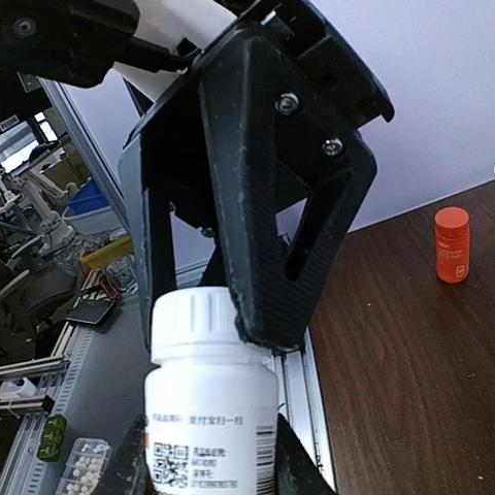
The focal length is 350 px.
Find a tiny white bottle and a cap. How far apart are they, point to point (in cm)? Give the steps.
Tiny white bottle: at (212, 391), depth: about 6.3 cm
Cap: at (192, 319), depth: about 7.0 cm
Offset across the image: about 1.3 cm
Depth offset = 7.0 - 6.3 = 0.7 cm
Distance = sqrt(offset across the image^2 + depth offset^2) = sqrt(1.3^2 + 0.7^2) = 1.5 cm
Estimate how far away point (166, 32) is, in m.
0.11
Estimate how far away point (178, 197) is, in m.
0.13
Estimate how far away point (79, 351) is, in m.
0.71
